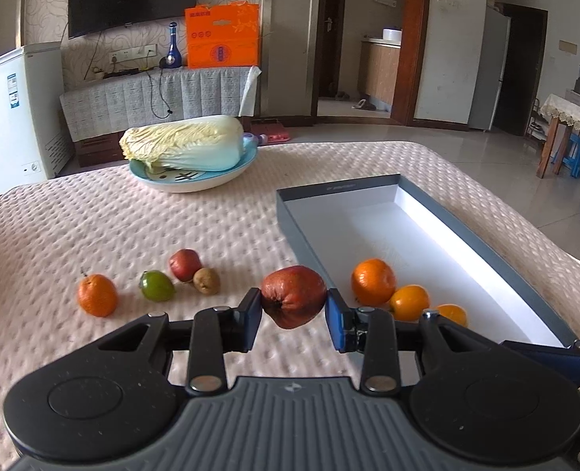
If you measured from the camera, how much farther would point (279, 98) be than point (345, 342)?
(a) 98.3 cm
(b) 189.7 cm
b
what is distance between the green fruit at (156, 286) and the blue plate at (200, 180)
(a) 16.7 cm
(b) 9.6 cm
a
Range to the green fruit at (156, 286)?
(a) 23.1 cm
(b) 44.8 cm
a
Of the Chinese cabbage at (184, 143) and the small brown fruit at (206, 280), which lies nearer to the camera?
(a) the Chinese cabbage
(b) the small brown fruit
b
Looking at this photo, would you say the blue plate at (200, 180) is nearer to the camera than the red fruit at (184, 264)?
(a) Yes
(b) No
b
Ranking the wrinkled red apple at (293, 302) and point (521, 158) by distance from the camera, which comes out farther?
(a) the wrinkled red apple at (293, 302)
(b) point (521, 158)
b
In this image, which is closer: point (293, 311) or point (183, 271)?
(a) point (183, 271)
(b) point (293, 311)
b
distance camera point (358, 299)
(a) 23.9 cm
(b) 11.4 cm
a
